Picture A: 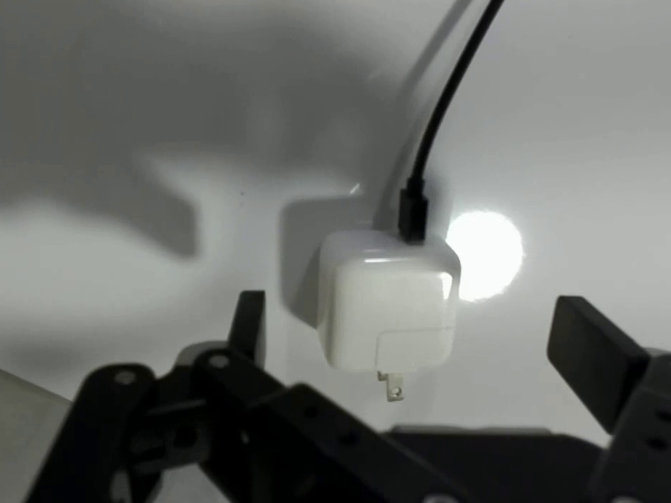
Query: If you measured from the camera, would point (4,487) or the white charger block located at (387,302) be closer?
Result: the white charger block located at (387,302)
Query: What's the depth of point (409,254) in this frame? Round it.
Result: about 17 centimetres
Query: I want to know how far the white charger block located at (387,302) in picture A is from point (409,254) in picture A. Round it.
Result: about 2 centimetres
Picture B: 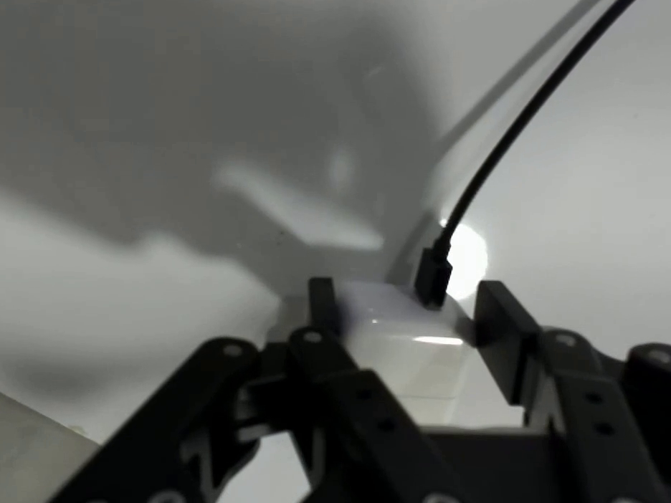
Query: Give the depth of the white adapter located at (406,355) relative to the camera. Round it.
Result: about 17 centimetres
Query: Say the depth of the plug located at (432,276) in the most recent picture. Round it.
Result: about 17 centimetres
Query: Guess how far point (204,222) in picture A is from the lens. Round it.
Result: about 18 centimetres
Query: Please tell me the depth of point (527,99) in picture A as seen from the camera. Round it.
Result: about 19 centimetres
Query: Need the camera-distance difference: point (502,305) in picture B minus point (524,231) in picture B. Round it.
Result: about -4 centimetres
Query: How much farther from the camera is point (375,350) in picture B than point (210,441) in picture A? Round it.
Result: 5 centimetres
